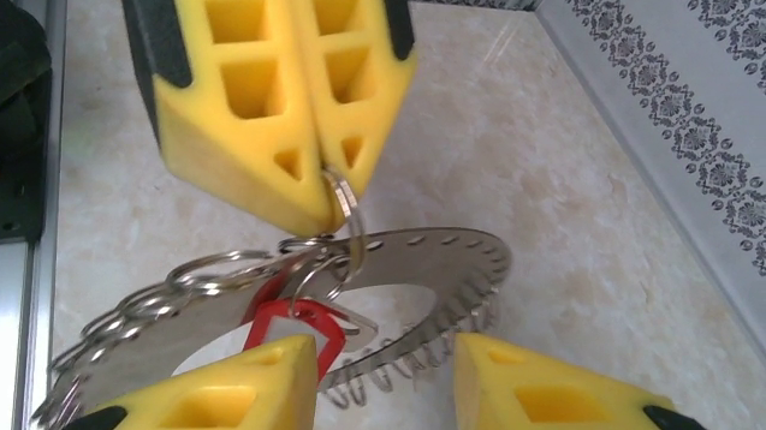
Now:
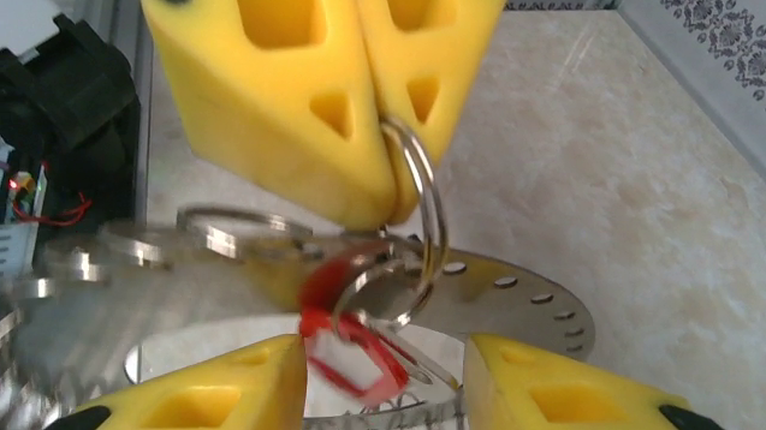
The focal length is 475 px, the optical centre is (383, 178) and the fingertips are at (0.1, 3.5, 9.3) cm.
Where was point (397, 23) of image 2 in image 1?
[335, 97]
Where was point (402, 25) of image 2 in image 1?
[339, 99]
